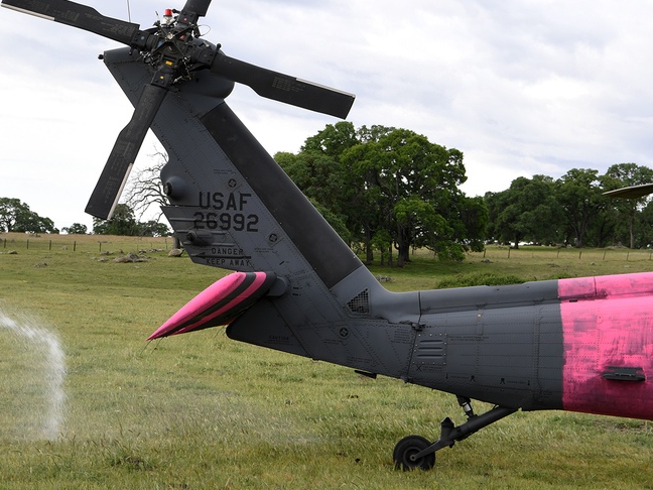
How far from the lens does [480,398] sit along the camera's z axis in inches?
353

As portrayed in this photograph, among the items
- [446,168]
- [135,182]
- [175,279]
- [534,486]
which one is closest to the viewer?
[534,486]

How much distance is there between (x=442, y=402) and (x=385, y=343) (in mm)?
4496

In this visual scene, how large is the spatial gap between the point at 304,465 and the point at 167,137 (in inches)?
163

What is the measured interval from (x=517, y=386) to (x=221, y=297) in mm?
3332

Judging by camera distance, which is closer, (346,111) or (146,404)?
(346,111)

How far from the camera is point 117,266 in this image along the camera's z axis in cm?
5361

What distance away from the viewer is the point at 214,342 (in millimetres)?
20589

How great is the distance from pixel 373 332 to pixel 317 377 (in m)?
6.57

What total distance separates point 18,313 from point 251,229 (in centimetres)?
1821

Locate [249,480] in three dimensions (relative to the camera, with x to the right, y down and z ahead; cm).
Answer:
(-77, 235, 796)

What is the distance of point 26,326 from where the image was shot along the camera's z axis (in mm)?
22861

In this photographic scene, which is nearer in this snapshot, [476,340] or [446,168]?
[476,340]

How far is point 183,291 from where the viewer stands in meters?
41.8

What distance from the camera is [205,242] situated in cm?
952

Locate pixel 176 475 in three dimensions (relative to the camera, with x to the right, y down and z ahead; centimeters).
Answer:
(-153, 235, 809)

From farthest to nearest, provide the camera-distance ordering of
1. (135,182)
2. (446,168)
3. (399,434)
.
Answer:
1. (446,168)
2. (135,182)
3. (399,434)

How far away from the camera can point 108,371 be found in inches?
589

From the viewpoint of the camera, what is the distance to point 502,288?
922 cm

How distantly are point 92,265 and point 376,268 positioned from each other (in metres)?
19.8

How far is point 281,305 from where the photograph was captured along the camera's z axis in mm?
9503

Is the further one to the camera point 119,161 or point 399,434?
point 399,434

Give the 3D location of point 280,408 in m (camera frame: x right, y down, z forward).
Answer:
(-0.70, 2.49, 12.15)
